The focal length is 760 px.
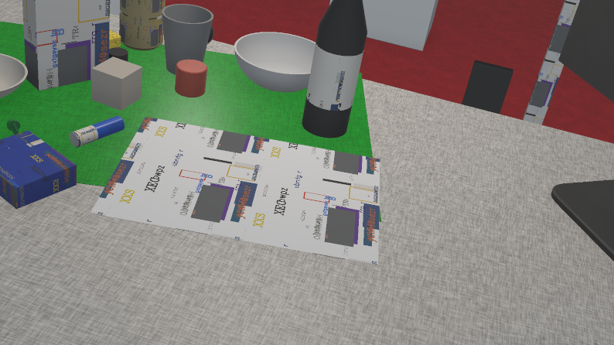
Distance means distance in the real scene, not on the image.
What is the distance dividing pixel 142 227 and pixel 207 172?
0.406 ft

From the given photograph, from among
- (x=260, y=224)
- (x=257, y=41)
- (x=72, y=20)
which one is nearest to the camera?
(x=260, y=224)

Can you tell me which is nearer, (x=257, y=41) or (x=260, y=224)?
(x=260, y=224)

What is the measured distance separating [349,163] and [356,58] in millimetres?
128

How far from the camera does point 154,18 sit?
1076 millimetres

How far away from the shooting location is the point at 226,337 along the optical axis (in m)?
0.656

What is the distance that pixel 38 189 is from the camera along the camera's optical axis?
76.5 centimetres

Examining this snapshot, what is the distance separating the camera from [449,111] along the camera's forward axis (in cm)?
109.0

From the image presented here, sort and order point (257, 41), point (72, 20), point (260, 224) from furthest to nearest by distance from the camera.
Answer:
point (257, 41)
point (72, 20)
point (260, 224)

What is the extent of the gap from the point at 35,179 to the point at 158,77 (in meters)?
0.319

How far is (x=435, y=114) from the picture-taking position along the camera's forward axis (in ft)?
3.528

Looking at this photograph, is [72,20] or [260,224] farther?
[72,20]

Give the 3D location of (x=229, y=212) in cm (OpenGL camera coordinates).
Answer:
(-8.3, -4.2, -80.6)

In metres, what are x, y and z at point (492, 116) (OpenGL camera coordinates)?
(0.270, 0.081, -1.100)

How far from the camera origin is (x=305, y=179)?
88.2 centimetres

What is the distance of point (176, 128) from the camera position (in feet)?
3.058

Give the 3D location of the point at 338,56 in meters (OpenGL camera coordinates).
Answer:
(0.038, 0.140, -0.910)

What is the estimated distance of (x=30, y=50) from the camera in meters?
0.942

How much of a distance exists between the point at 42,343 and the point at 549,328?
464 mm

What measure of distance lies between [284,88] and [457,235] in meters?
0.329

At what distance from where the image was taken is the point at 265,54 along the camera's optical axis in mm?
1111

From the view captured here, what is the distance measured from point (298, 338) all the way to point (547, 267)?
0.306m
